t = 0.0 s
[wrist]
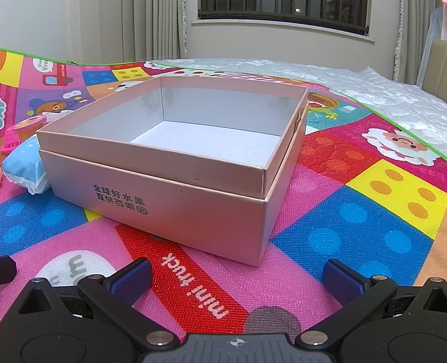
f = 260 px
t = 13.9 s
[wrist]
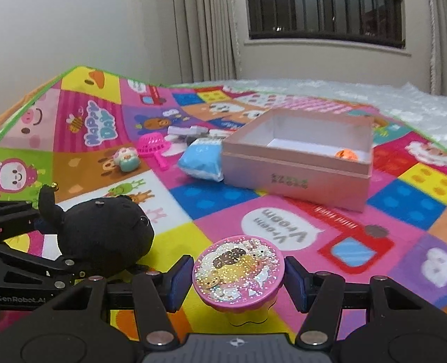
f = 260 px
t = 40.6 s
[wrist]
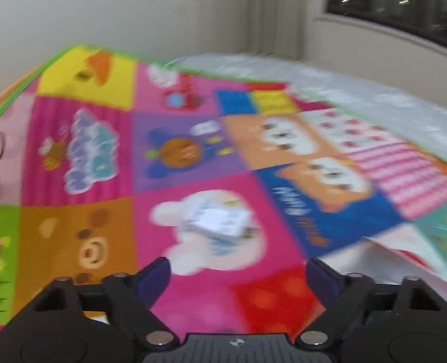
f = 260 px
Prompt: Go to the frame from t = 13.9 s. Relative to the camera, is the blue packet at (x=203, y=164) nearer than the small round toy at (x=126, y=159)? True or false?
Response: True.

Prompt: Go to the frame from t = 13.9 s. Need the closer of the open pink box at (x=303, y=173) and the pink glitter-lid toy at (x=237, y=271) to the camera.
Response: The pink glitter-lid toy.

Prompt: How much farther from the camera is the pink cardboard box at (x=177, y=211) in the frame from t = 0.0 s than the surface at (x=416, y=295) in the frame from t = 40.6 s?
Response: 0.066 metres.

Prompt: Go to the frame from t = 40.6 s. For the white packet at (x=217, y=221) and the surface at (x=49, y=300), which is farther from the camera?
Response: The white packet at (x=217, y=221).

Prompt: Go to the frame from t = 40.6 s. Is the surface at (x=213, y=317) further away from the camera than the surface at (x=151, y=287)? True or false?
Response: True.

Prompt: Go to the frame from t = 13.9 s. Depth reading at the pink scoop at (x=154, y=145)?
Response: 0.513 metres.

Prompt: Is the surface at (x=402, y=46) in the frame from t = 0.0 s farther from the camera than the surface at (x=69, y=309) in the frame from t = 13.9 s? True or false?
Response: True.

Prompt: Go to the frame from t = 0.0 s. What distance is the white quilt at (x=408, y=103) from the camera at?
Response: 0.616 metres.

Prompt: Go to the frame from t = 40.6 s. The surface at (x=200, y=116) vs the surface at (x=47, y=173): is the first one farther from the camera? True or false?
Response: True.

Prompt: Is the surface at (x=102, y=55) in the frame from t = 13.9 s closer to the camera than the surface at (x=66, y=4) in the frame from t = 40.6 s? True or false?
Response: False.

